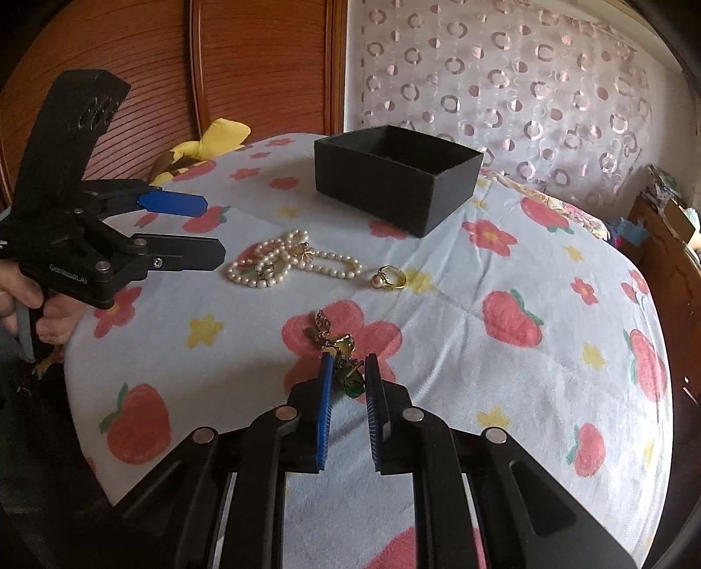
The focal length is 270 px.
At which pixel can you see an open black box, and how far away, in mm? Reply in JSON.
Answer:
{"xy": [394, 179], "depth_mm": 196}

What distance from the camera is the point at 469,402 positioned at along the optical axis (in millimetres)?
120

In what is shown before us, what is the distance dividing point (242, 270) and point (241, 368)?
7.9 centimetres

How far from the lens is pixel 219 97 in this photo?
0.664 meters

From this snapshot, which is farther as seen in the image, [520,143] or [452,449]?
[520,143]

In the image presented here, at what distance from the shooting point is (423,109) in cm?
165.9

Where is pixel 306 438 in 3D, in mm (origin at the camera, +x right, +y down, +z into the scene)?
(-13, 43, 72)

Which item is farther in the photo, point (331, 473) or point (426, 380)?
point (426, 380)

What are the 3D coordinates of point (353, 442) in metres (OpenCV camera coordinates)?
(0.002, 0.066, 0.108)

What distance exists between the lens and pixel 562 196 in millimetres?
1442

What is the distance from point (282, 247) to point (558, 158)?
6.905ft

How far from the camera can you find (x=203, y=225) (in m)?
0.228

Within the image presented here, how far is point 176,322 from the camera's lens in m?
0.150

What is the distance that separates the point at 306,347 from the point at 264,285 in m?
0.055

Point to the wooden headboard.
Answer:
(240,66)

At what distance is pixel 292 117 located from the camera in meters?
0.999

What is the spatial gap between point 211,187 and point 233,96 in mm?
747

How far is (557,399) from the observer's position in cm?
11.5

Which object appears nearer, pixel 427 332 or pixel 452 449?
pixel 452 449

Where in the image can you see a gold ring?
(390, 277)

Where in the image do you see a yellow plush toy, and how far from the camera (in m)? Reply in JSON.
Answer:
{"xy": [210, 140], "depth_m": 0.568}
